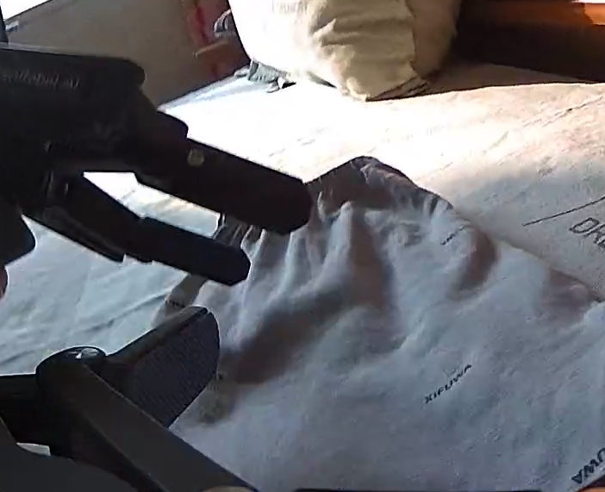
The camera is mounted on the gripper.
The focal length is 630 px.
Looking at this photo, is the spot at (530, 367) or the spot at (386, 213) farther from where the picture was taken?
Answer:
It would be the spot at (386, 213).
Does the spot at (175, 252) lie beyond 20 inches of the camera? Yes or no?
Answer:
no
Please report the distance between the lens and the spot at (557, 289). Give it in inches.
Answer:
Roughly 8.8 inches from the viewpoint.
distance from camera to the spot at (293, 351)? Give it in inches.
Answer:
The depth is 10.6 inches.
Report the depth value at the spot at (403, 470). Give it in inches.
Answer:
The spot at (403, 470) sits about 7.2 inches away.
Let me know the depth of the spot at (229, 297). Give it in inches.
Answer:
Roughly 13.2 inches from the viewpoint.
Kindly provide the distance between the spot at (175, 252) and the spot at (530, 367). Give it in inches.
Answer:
~5.5 inches
